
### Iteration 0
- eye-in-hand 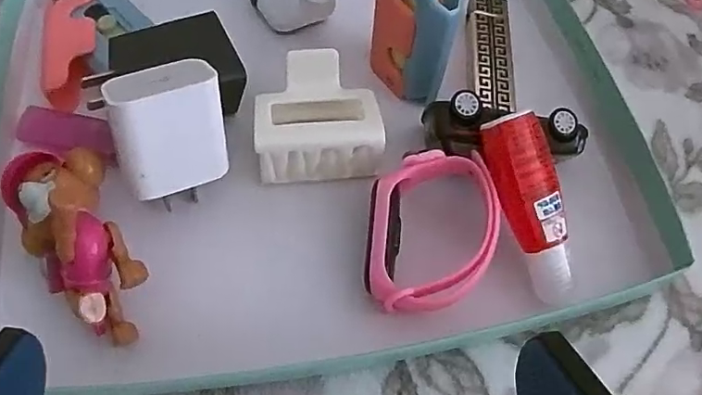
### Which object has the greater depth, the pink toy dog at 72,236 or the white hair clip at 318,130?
The more distant is the white hair clip.

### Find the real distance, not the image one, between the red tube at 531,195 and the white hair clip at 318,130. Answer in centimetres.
Around 8.6 cm, point to point.


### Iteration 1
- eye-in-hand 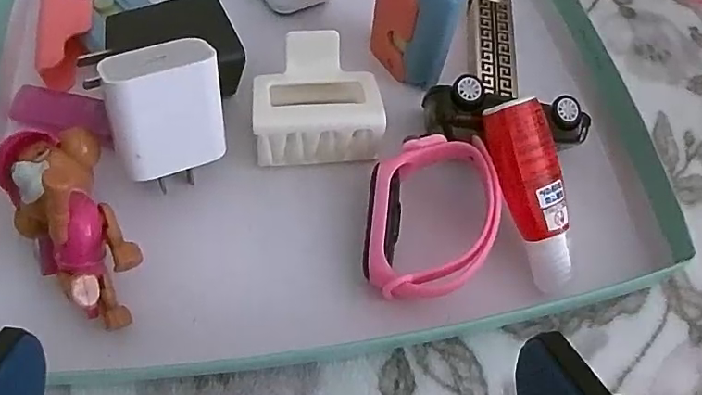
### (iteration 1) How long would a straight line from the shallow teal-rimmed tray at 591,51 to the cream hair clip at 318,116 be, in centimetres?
Roughly 15.0 cm.

